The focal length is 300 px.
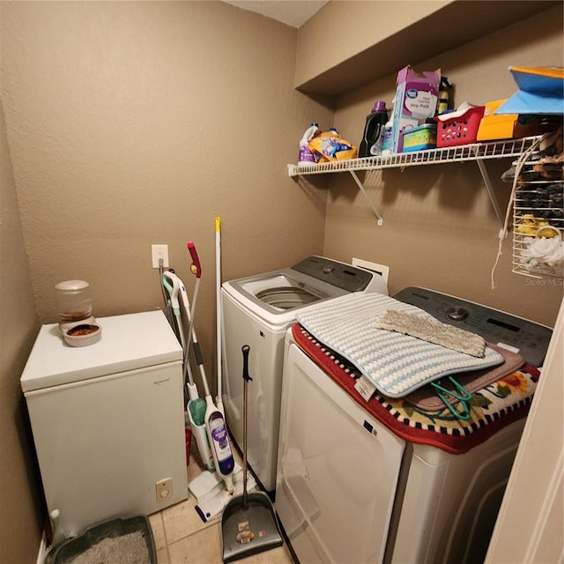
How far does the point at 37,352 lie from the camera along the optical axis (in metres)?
1.19

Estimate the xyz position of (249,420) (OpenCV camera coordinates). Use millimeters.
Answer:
(-163, 703, 1536)

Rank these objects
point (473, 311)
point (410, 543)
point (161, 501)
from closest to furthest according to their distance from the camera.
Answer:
point (410, 543) → point (473, 311) → point (161, 501)

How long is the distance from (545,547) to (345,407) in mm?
451

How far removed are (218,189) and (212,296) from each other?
62 centimetres

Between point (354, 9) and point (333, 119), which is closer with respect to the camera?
point (354, 9)

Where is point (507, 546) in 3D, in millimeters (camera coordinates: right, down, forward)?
(369, 434, 497)

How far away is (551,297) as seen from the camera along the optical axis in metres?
1.03

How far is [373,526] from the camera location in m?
0.78

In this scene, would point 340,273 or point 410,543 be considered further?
point 340,273

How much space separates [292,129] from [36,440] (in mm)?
1903

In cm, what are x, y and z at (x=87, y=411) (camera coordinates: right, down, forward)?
(-74, 49, 116)

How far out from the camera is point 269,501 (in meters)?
1.40

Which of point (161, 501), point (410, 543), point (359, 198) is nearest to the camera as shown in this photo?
point (410, 543)

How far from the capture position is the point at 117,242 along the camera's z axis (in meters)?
1.51

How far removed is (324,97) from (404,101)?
87cm

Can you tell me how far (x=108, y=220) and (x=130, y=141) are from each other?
390mm

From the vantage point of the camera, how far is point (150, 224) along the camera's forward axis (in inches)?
61.4

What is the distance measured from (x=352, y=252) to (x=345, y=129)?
743 mm

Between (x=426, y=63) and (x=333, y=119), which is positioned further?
(x=333, y=119)

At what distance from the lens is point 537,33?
1.00 meters

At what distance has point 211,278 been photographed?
179 centimetres

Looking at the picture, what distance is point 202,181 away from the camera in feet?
5.36
